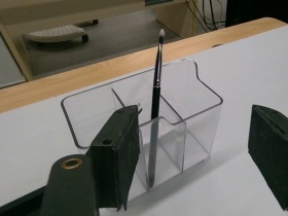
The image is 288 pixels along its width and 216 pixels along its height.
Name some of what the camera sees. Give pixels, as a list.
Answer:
- clear organizer [143, 125]

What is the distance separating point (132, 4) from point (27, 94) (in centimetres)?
117.9

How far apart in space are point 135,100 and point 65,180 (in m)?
0.162

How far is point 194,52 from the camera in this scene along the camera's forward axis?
46.8 centimetres

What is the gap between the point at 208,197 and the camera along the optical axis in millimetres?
217

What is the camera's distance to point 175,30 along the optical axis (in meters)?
1.872

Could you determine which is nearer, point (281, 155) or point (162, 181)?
point (281, 155)

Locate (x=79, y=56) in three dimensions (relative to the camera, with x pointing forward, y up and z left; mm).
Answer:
(1663, 366, 454)

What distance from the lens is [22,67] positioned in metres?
1.339

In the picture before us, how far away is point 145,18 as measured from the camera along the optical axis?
6.991 feet

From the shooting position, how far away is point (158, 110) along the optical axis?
0.209 metres

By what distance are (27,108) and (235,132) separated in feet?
0.964

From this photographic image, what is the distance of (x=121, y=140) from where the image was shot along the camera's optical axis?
76 mm

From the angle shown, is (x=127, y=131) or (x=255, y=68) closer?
(x=127, y=131)

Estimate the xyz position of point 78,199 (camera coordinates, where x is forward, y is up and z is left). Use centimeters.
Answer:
(5.6, -2.2, 1.6)

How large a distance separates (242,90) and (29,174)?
0.308 metres

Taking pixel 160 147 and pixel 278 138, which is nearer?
pixel 278 138

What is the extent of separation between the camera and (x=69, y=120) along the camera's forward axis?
17.2cm
